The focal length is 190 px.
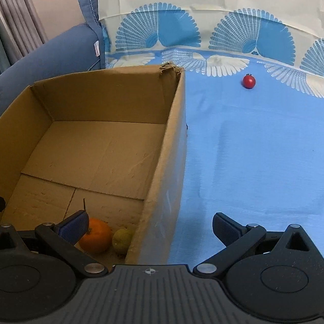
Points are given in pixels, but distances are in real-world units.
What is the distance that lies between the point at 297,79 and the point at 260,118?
0.807 feet

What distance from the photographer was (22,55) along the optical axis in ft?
1.940

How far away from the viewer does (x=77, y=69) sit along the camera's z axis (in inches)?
17.77

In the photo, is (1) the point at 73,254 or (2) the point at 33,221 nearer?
(1) the point at 73,254

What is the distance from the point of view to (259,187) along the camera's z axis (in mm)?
255

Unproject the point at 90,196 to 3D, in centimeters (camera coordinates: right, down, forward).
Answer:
(-10.1, 4.9, 25.4)

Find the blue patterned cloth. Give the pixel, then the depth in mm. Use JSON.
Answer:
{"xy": [267, 163], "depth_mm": 277}

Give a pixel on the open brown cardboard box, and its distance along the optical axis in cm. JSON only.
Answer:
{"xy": [165, 176], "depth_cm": 12.8}

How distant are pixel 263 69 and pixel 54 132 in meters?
0.549

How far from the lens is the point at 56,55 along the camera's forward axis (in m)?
0.390

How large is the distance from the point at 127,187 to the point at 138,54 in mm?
494

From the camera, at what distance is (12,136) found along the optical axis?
0.850ft

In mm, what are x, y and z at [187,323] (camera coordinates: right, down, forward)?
(7, 39, 33)

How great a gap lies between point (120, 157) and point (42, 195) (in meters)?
0.142

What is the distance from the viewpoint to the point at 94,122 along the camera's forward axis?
13.16 inches

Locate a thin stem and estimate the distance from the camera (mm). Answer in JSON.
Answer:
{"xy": [84, 204], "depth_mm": 244}

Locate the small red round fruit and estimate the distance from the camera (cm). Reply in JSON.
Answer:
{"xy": [249, 80], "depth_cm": 38.2}

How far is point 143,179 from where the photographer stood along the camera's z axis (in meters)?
0.259

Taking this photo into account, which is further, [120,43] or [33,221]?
[120,43]

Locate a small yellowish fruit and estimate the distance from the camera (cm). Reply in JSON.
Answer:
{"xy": [122, 239], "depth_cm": 18.0}

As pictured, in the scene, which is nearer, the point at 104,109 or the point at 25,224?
the point at 25,224

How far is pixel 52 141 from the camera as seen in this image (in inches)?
12.63
